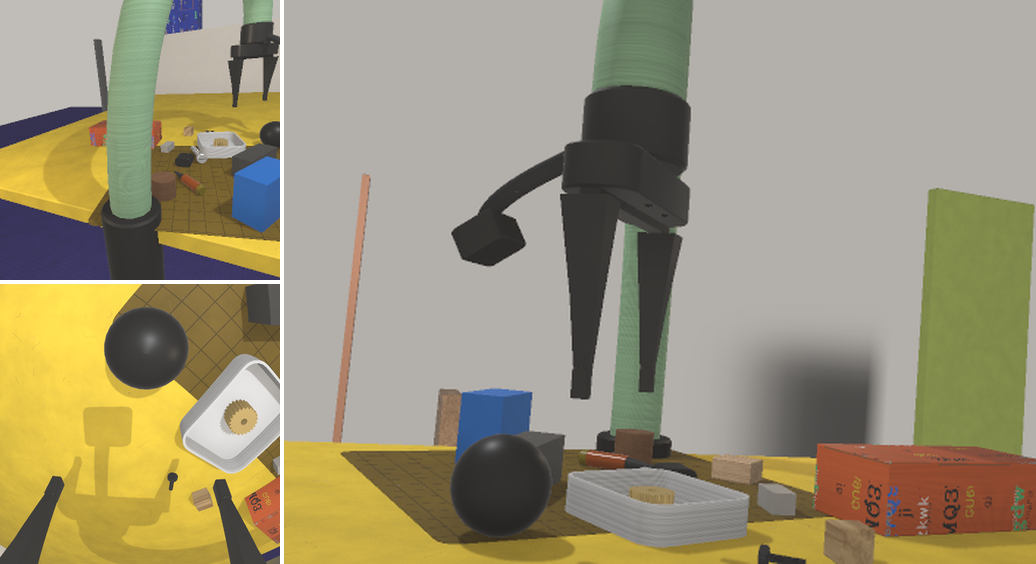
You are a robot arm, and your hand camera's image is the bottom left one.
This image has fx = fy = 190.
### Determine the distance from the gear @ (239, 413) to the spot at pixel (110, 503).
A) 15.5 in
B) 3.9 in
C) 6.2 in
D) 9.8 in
D

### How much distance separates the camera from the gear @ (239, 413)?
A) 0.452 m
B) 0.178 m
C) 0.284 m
B

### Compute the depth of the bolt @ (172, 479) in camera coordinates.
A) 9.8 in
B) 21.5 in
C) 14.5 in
A

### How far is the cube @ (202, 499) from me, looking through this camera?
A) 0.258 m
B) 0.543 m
A

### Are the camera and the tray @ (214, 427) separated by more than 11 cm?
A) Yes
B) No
A

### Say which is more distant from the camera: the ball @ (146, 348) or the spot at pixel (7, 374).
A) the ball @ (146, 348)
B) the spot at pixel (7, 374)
B

